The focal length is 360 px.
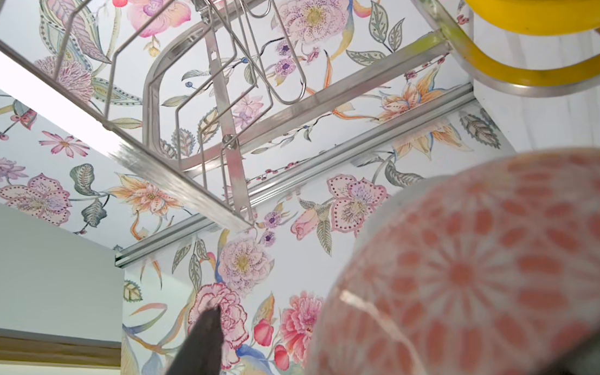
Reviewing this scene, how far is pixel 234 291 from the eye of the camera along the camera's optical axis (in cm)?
85.5

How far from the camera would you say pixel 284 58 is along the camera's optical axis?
1.987 feet

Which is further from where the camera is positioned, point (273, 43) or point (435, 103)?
point (435, 103)

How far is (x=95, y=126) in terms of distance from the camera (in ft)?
0.440

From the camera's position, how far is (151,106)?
0.335 m

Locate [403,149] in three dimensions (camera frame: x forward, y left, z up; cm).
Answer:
(82.7, -22.7, 8.6)

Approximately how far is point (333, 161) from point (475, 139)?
0.301 meters

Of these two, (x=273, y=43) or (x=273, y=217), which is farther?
(x=273, y=217)

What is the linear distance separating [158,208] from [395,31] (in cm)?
64.4

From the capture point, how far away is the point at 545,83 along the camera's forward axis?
21.5 centimetres

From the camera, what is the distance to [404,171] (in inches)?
31.88

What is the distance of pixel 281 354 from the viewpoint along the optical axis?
77.3 cm

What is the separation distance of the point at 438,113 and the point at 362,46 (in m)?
0.271

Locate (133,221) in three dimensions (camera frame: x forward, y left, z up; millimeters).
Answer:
(891, 412, -74)

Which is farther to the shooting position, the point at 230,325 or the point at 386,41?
the point at 230,325

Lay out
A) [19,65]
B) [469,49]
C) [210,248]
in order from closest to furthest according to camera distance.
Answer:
[19,65], [469,49], [210,248]

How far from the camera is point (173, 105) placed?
622 millimetres

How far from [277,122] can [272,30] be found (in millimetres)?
336

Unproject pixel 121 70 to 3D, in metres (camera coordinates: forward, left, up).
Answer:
(0.538, 0.285, 0.174)

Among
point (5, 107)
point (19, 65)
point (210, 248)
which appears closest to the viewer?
point (19, 65)

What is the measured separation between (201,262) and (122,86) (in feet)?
1.560

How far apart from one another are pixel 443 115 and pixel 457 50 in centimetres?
61.0

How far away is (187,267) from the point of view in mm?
923
